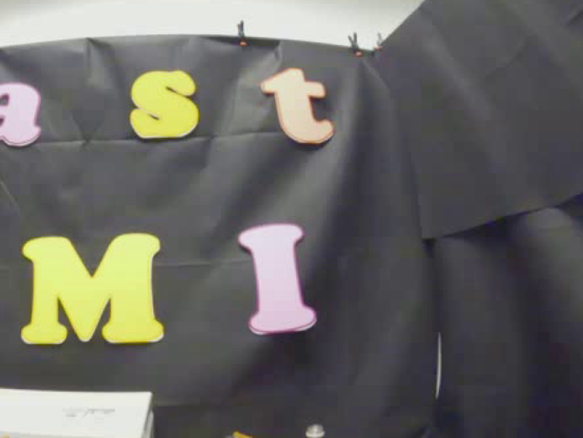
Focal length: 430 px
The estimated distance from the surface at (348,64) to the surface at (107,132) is 0.89 m.
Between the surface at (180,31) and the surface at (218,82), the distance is 0.33 m.
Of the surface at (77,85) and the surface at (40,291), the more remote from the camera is the surface at (77,85).
